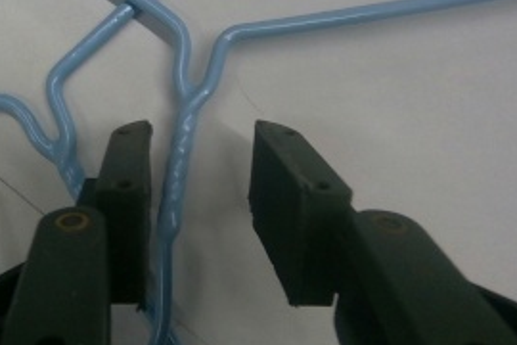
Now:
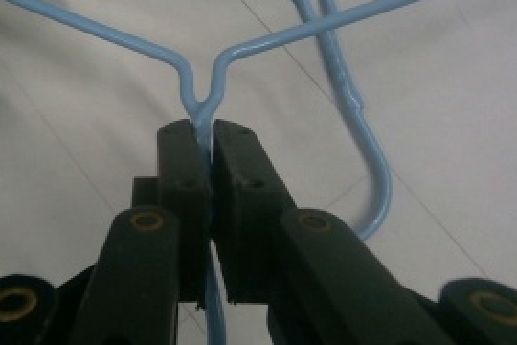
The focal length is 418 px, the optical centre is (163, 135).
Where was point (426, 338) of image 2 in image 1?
on the gripper
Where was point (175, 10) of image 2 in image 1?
out of view
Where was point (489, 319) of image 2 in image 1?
on the gripper
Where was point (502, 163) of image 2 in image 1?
hidden
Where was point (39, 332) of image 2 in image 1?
on the gripper
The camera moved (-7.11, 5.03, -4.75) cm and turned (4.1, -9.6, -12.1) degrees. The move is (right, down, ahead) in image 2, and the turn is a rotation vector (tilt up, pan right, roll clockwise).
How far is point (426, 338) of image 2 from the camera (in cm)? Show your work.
In image 1: it moves with the camera, so can't triangulate
Depth by eye ≈ 4.7 cm
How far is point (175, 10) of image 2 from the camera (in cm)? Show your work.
In image 1: out of view, so can't triangulate
Depth by eye ≈ 16.9 cm
